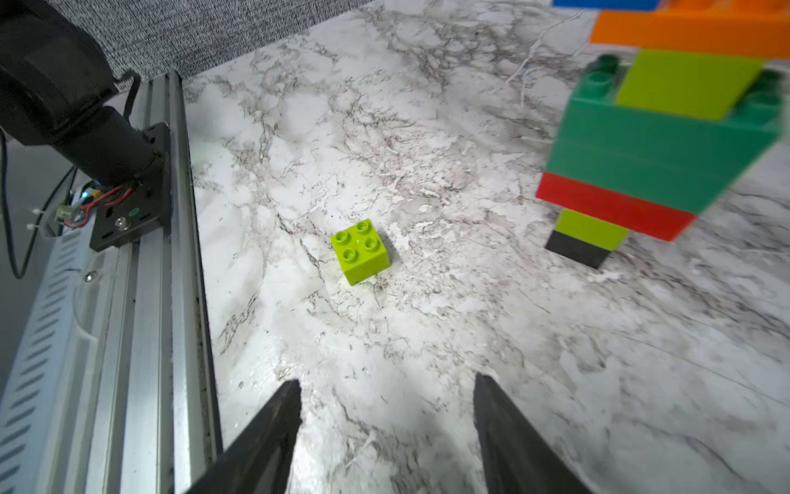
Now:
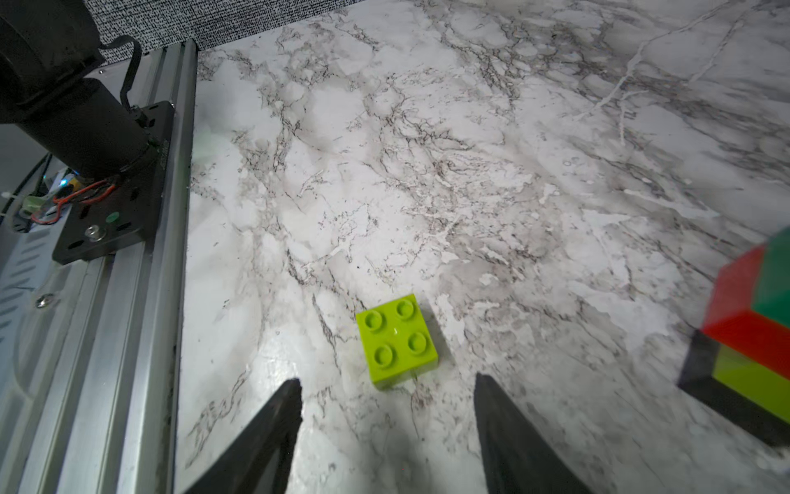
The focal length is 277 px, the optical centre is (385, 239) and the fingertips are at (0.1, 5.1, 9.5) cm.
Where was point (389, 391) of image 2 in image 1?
[358, 285]
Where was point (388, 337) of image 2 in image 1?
[352, 245]
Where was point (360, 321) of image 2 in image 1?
[333, 241]
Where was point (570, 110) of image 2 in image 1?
[486, 88]
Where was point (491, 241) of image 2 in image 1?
[427, 184]
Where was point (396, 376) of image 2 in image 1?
[361, 272]
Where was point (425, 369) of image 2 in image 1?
[382, 268]
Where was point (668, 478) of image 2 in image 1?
[535, 296]
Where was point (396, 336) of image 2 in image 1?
[358, 243]
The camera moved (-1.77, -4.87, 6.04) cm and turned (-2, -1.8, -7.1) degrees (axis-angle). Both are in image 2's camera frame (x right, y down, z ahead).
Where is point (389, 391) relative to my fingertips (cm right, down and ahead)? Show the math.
Same point in image 1: (358, 285)
Lens distortion: small
Corrected for the turn = (358, 285) rotated by (2, 1.8, 7.1) degrees = (362, 272)
Parallax in y = 272 - 391 = -119 px
Pixels from centre = 272 - 239 = 33 px
Depth = (focal length * move down - pixels from centre * move ahead) / parallax = (277 * (-4.87) - 33 * 6.04) / (-119) = (-1348.99 - 199.32) / (-119) = -1548.31 / (-119) = 13.0 cm
Right of the camera ≈ 0.2 cm
Down from the camera ≈ 6.7 cm
Offset = (right, down, depth) - fingertips = (0.2, 6.7, 13.0) - (0.1, 5.1, 9.5) = (0.1, 1.6, 3.5) cm
Between the fingers? no
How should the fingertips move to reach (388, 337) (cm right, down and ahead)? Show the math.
Same point in image 1: (352, 245)
Lens distortion: small
Corrected for the turn = (352, 245) rotated by (2, 1.8, 7.1) degrees = (361, 232)
Parallax in y = 232 - 337 = -105 px
Pixels from centre = 232 - 239 = -7 px
Depth = (focal length * move down - pixels from centre * move ahead) / parallax = (277 * (-4.87) - (-7) * 6.04) / (-105) = (-1348.99 - (-42.28)) / (-105) = -1306.71 / (-105) = 12.4 cm
Right of the camera ≈ 0.2 cm
Down from the camera ≈ 4.1 cm
Offset = (right, down, depth) - fingertips = (0.2, 4.1, 12.4) - (0.1, 5.1, 9.5) = (0.1, -1.0, 2.9) cm
Between the fingers? no
